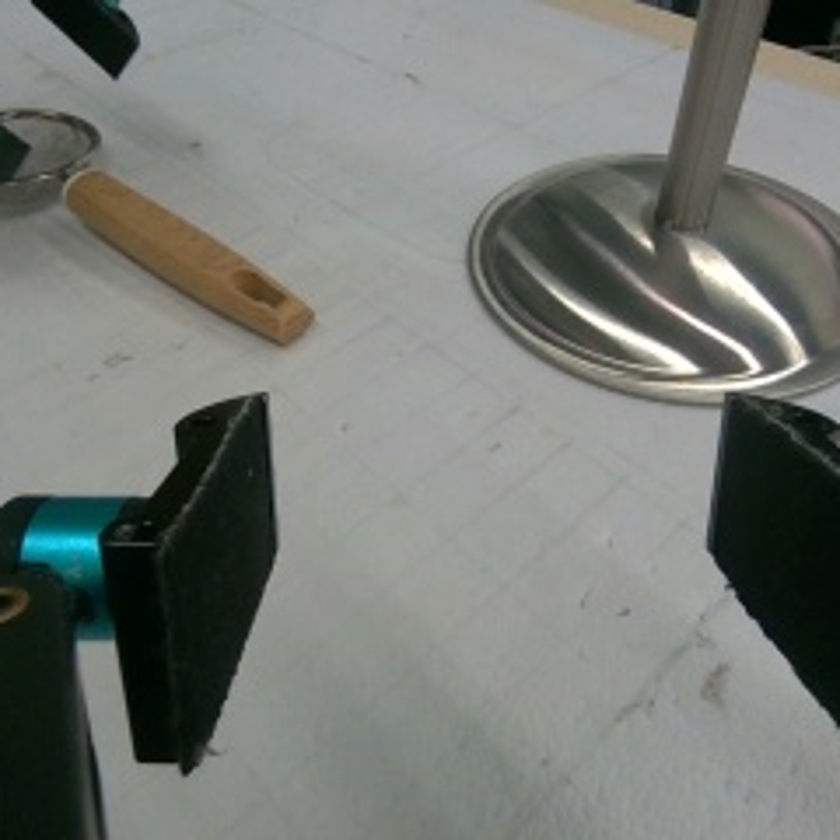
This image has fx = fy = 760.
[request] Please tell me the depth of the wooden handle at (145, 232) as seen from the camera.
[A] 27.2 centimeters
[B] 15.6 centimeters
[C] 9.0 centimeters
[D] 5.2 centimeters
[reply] A
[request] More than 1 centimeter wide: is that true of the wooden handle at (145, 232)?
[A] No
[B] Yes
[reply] B
